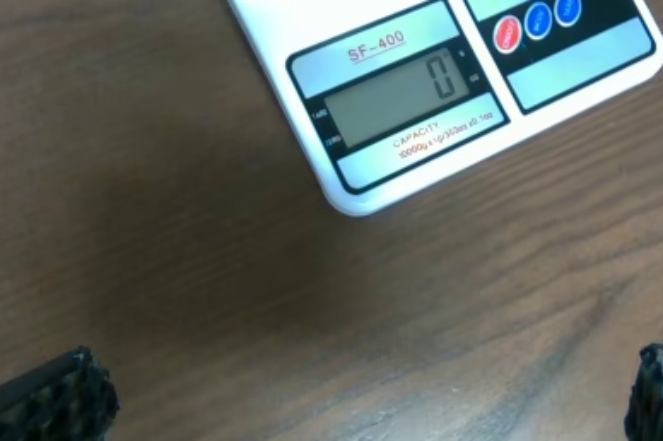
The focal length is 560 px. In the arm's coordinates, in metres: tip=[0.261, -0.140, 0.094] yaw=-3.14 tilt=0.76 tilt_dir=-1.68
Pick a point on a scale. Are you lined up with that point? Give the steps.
Scale: at (448, 24)
Going straight down, the gripper lands at: (340, 380)
Offset right in the picture ≈ 0.036 m
Offset up in the picture ≈ 0.128 m
Picture right, in the arm's axes = (cos(yaw), sin(yaw)) = (cos(-3.14), sin(-3.14)) = (-1.000, -0.002)
Picture up, in the arm's axes = (-sin(yaw), cos(yaw)) = (0.002, -1.000)
Move = offset right × picture right + offset up × picture up = 0.036 × (-1.000, -0.002) + 0.128 × (0.002, -1.000) = (-0.036, -0.128) m
Goal = tip + move = (0.261, -0.140) + (-0.036, -0.128) = (0.225, -0.268) m
Distance to move = √((-0.036)² + (-0.128)²) = 0.133 m
Lined up (within 0.02 m)? 0.133 ≥ 0.02, so no
